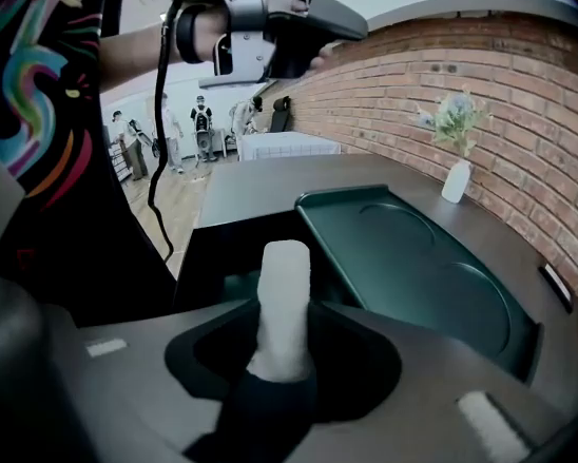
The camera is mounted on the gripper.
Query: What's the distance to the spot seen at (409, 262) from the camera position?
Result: 11.5 centimetres
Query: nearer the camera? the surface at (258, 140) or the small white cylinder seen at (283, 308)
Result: the small white cylinder seen at (283, 308)
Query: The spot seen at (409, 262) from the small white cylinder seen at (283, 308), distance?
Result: 10.9 centimetres
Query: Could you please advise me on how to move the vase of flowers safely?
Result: Hold the vase gently around its body and keep it upright so that the flowers don't fall out.
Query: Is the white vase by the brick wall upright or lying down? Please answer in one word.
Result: Upright
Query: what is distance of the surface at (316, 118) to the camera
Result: 114.2 centimetres
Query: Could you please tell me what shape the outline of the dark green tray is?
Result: The green tray has a rectangular outline.
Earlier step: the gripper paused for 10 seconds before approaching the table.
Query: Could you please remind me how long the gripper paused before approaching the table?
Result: The gripper paused for 10 seconds.
